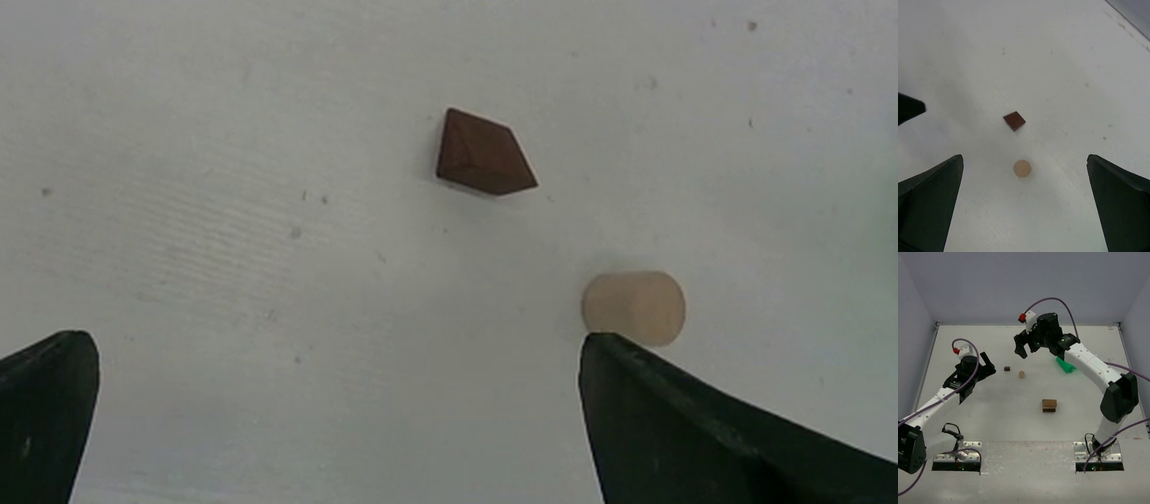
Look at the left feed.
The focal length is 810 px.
Give the depth of the block at x=483, y=151 relative to the camera. Answer in millimeters.
302 mm.
The cylinder at x=634, y=306 and the block at x=483, y=151: distance, in millimeters?
83 mm
From this photo, how wide is the block at x=483, y=151, in millimeters?
About 37 mm.
